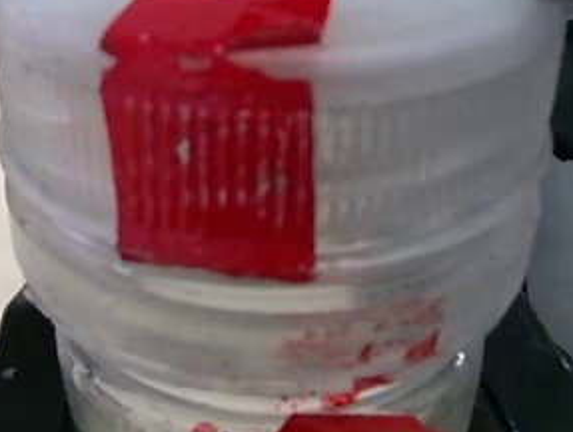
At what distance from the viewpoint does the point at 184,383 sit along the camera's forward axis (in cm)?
5.5

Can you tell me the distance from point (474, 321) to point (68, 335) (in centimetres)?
3.0

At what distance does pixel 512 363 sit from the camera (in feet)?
0.23

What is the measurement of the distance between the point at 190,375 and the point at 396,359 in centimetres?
1.4

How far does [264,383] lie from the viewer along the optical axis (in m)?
0.06

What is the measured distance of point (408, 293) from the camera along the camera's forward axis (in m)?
0.06

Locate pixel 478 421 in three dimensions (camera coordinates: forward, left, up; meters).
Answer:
(0.067, -0.015, -0.017)

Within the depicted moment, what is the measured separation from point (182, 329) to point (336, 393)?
0.039ft

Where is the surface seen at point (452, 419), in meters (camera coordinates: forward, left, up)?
(0.063, -0.012, -0.015)

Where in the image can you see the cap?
(270, 17)

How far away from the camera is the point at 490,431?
0.214ft

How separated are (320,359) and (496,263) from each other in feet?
0.05

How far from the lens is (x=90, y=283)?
0.177ft

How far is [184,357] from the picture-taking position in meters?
0.05

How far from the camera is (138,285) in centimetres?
5.3
